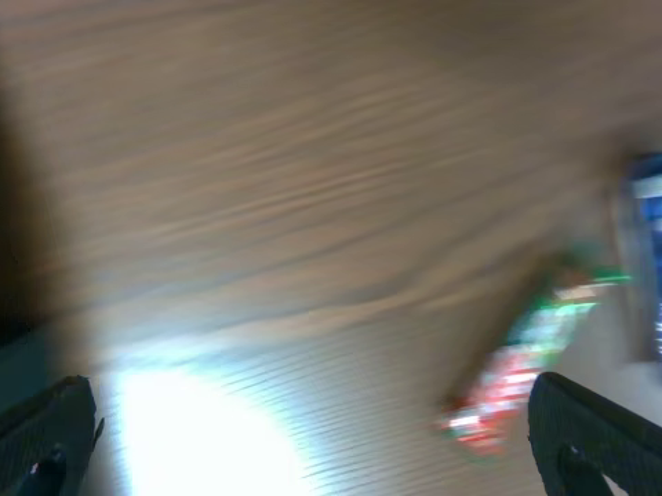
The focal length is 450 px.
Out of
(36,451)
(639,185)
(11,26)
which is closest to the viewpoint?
(36,451)

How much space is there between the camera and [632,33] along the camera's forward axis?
27.0 cm

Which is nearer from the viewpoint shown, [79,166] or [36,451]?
[36,451]

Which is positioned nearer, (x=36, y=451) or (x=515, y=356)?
(x=36, y=451)

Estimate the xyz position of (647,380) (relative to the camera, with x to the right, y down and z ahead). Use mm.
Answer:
(206, 87, 302)

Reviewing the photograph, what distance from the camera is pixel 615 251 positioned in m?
0.29

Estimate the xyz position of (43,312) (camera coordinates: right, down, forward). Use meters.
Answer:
(-0.165, 0.037, 0.245)

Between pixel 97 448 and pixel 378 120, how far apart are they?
25.6 centimetres

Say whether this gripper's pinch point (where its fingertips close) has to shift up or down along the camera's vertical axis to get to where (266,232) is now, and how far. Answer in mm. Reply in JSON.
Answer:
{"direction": "up", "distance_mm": 44}

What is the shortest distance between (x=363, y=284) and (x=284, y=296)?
0.155ft

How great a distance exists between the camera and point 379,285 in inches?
10.63

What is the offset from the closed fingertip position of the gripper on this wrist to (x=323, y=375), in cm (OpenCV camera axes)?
(0.1, 4.3, 17.8)

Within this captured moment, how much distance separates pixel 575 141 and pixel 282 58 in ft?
0.59

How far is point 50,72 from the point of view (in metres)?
0.23

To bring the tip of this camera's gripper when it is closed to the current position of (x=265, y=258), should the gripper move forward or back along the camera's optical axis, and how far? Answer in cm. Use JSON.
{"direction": "forward", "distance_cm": 16.4}

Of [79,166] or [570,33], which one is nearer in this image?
[79,166]

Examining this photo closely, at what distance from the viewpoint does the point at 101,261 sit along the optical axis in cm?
24.6

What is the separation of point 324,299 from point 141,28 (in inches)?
7.14

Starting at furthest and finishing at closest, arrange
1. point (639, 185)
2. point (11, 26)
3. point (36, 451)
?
point (639, 185), point (11, 26), point (36, 451)

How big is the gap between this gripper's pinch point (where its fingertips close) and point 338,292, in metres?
0.17

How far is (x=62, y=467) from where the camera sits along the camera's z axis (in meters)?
0.08

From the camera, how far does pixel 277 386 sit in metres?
0.27

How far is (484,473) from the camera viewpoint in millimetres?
297

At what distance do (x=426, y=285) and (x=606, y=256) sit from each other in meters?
0.12

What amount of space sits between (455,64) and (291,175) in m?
0.11

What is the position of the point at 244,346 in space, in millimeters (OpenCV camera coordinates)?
(-51, 59, 264)

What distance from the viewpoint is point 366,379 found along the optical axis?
277mm
